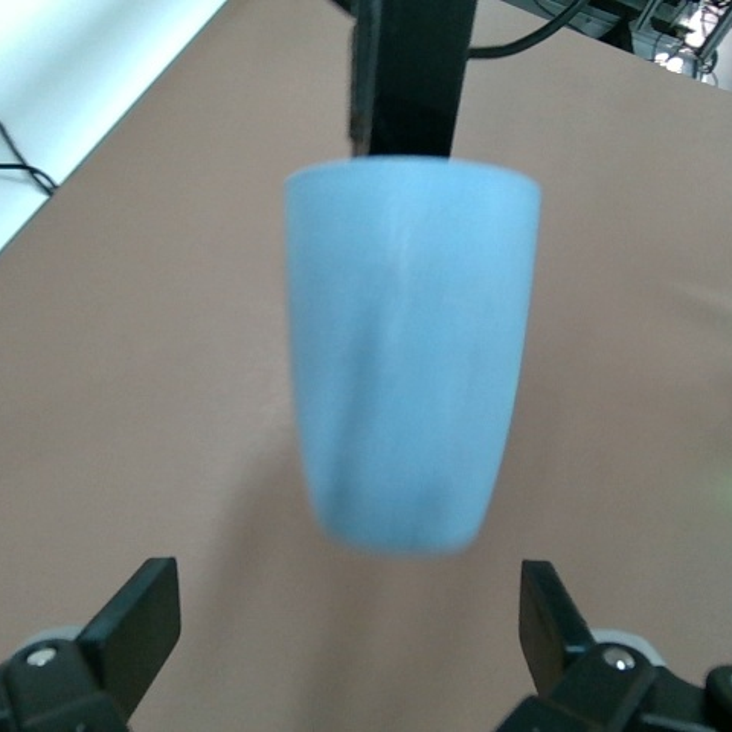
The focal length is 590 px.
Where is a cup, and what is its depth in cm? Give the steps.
Position in the image: (409, 250)
Edges: (413, 157), (413, 552)
Size in pixels = 552 - 157 = 395 px
True size ≈ 13.9 cm
Depth = focal length * true size / size in pixels = 590 * 13.9 / 395 = 20.8 cm
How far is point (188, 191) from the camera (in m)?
0.754
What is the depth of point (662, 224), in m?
0.888
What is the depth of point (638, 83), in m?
1.049
